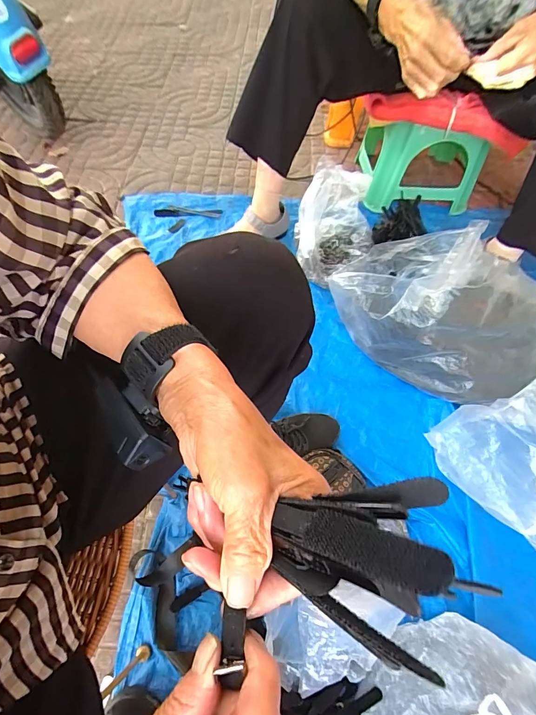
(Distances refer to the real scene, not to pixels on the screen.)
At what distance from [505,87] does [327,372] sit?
0.48 meters

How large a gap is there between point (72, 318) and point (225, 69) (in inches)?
55.72

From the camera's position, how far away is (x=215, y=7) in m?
1.68

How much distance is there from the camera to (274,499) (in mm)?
165

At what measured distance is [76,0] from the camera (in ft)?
5.69

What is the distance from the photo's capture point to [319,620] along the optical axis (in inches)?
16.18

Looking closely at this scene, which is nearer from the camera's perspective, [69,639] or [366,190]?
[69,639]

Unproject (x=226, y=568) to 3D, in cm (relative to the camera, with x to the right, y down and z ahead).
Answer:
(-2.0, 10.1, 15.3)

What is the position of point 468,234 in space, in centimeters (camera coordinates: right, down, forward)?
(35.7, -20.2, 72.4)

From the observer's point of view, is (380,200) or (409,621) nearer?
(409,621)

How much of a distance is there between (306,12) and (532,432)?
2.323 feet

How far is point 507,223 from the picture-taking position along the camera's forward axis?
0.79 m

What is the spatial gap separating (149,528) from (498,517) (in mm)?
615

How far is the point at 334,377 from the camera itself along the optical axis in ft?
2.57

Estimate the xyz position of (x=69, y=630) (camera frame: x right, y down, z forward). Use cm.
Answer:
(-17.2, 23.8, 26.5)

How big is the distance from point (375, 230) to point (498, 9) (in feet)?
1.18

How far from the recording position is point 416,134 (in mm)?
848

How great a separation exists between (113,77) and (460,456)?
1.53 meters

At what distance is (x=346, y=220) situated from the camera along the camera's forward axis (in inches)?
36.46

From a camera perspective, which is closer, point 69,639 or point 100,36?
point 69,639

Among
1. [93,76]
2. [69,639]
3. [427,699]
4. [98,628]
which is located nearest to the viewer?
[69,639]

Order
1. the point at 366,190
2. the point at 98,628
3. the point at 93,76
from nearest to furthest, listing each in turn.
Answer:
the point at 98,628 → the point at 366,190 → the point at 93,76

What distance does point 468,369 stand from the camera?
698mm
